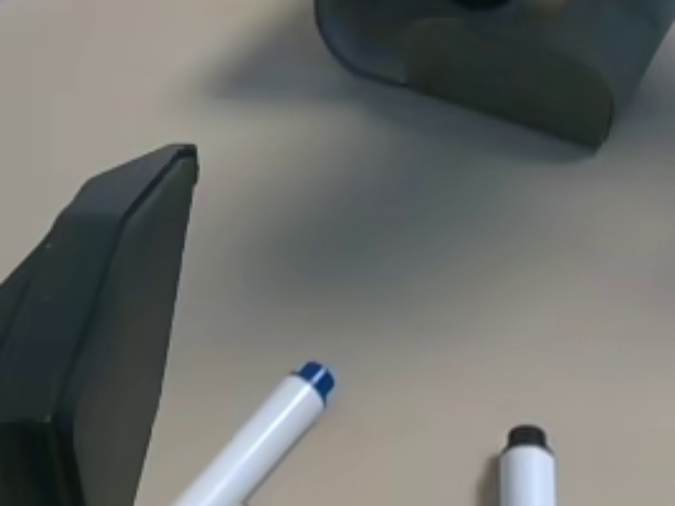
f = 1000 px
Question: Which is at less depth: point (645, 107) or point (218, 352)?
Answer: Point (218, 352)

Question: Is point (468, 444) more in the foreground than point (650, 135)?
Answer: Yep

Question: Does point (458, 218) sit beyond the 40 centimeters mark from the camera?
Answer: Nope

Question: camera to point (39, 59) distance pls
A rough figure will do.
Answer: 29 centimeters

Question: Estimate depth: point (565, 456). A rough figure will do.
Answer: 19 centimeters

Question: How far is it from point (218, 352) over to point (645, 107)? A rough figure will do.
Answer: 13 centimeters

